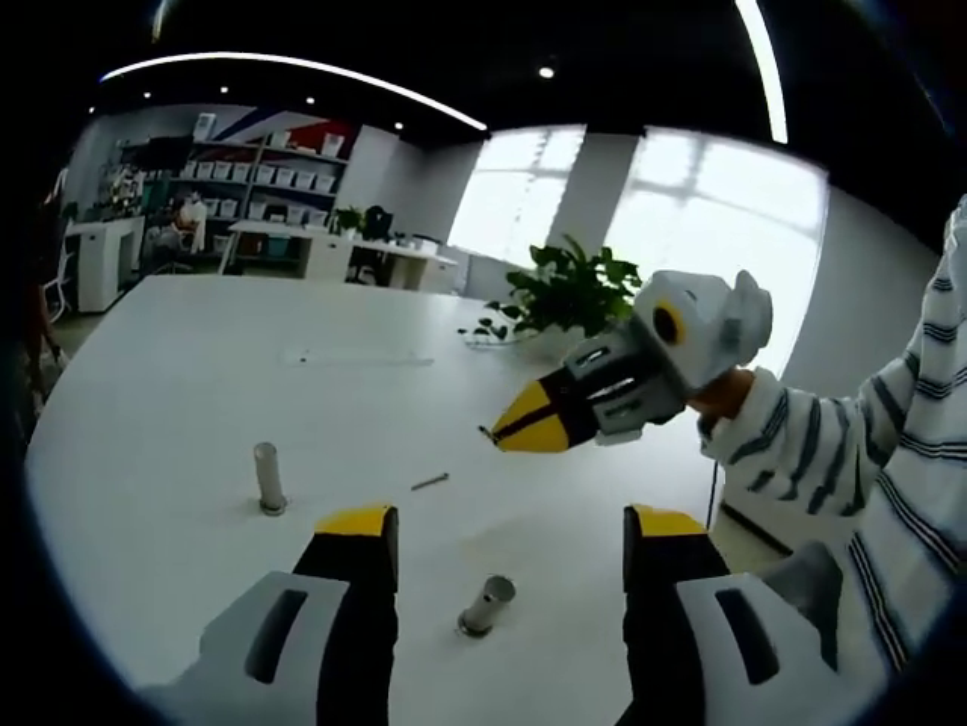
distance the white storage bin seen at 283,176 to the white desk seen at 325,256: 251.0cm
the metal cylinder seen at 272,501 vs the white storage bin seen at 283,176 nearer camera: The metal cylinder
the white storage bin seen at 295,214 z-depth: 355.5cm
